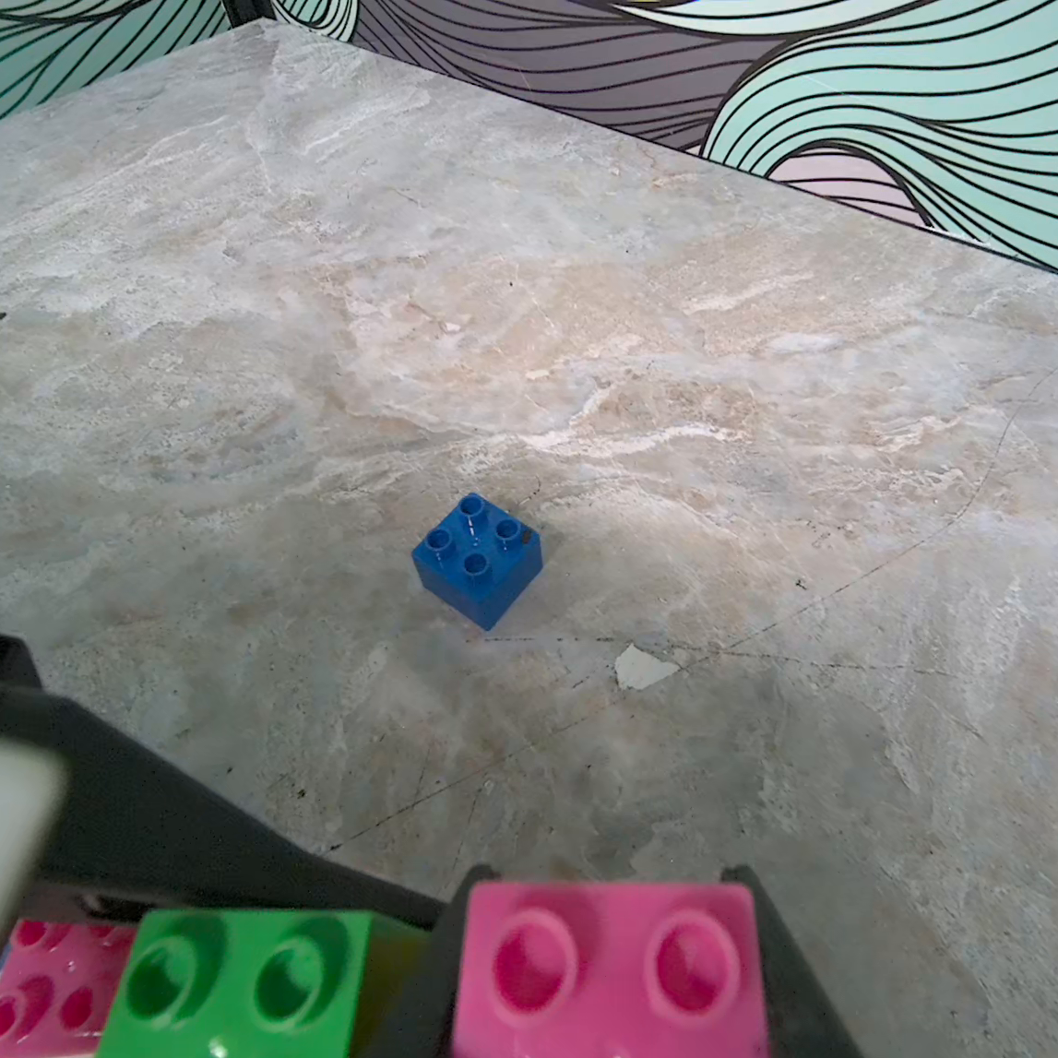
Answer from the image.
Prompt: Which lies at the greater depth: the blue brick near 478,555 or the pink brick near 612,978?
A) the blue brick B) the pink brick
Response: A

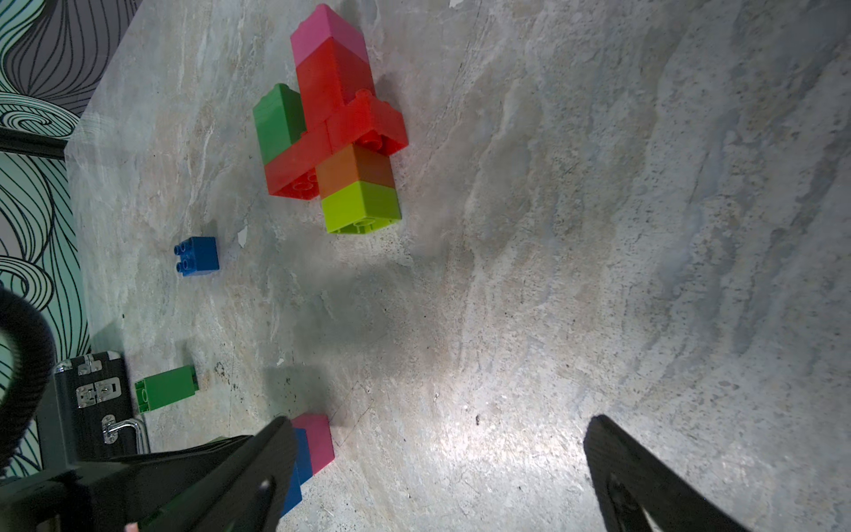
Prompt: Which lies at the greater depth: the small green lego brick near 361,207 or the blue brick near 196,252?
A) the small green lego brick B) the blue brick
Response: B

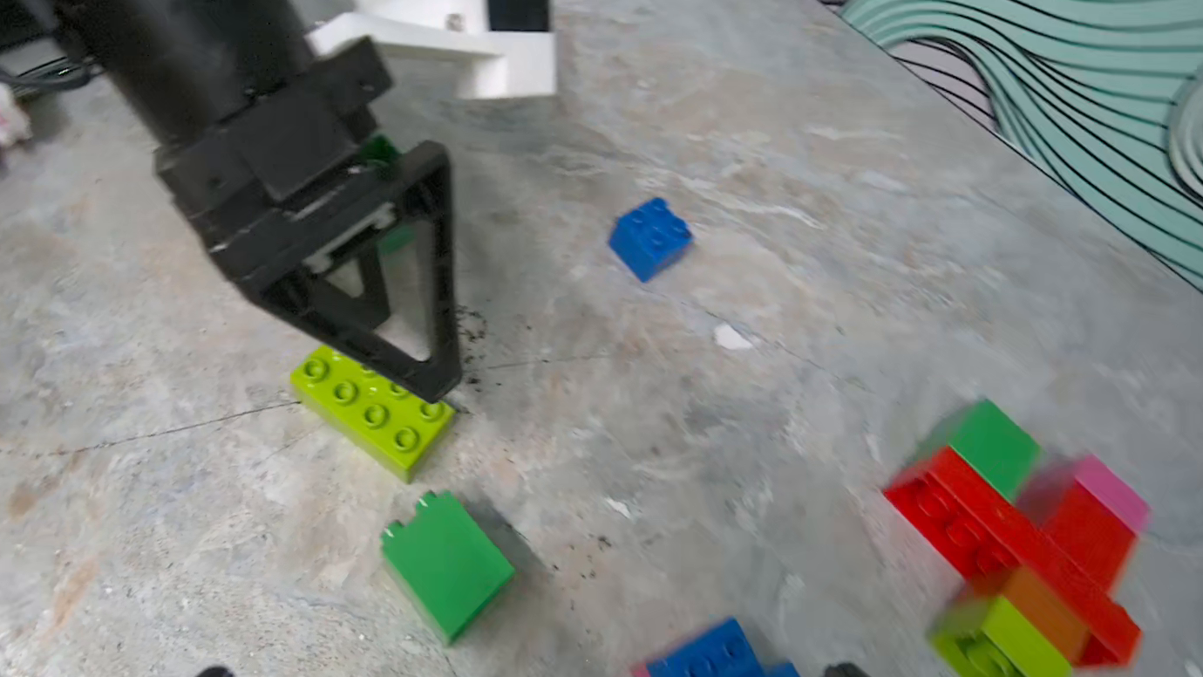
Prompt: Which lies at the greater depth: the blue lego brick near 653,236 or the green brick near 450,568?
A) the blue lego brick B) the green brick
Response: A

